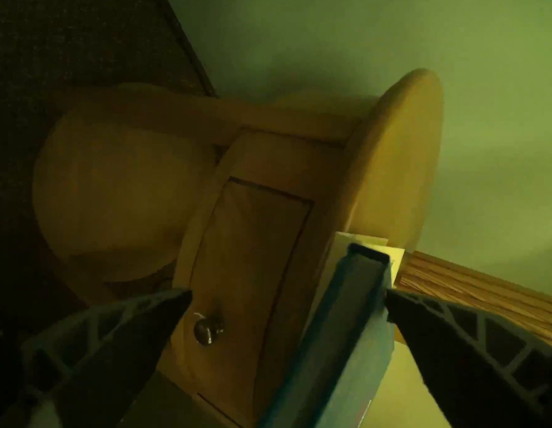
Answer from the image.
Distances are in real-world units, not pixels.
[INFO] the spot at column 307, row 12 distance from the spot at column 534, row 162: 50 cm
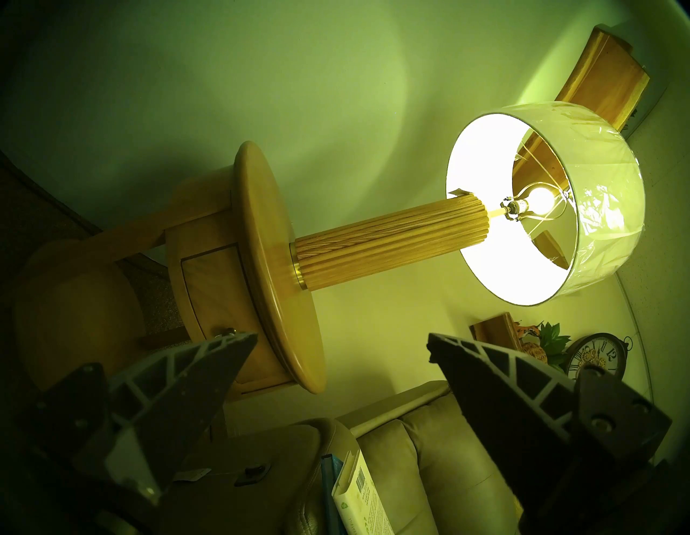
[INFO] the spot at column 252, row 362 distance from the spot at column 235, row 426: 109 cm
